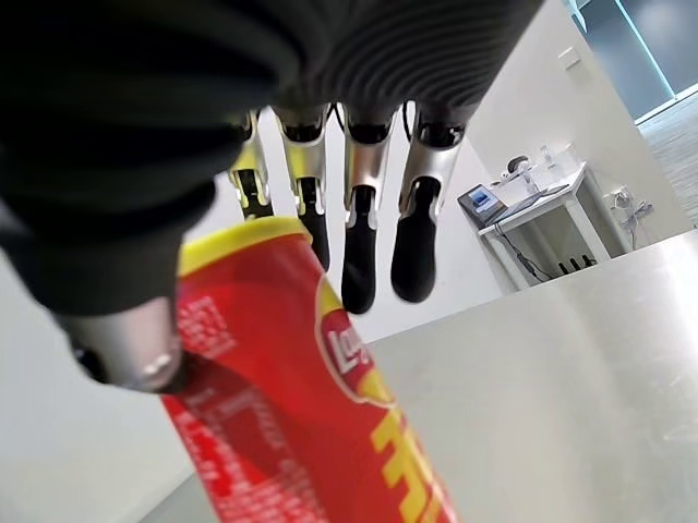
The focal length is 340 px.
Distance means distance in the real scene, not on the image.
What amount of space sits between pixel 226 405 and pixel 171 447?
580mm

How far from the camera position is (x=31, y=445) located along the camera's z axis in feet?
1.503

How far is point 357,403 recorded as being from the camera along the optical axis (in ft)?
0.315

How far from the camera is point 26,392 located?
1.550ft

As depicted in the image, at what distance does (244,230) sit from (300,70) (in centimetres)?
4.7

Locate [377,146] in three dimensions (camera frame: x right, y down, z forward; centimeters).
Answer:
(1.8, -5.1, 13.3)

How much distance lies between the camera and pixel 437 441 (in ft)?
1.123

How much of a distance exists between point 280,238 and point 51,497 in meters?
0.587

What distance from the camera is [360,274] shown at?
16.3 centimetres

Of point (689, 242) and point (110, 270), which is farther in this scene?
point (689, 242)

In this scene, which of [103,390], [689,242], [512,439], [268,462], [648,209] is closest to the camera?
[268,462]

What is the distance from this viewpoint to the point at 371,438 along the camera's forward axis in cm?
9.5

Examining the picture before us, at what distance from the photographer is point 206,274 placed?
0.093m

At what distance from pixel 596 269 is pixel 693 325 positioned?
234 millimetres

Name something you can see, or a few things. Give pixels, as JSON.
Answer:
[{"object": "can", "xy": [296, 404]}]

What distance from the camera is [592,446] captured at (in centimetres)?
24.5

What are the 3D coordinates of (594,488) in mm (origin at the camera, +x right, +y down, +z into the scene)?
(162, 130, 211)

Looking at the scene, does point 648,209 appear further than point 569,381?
Yes
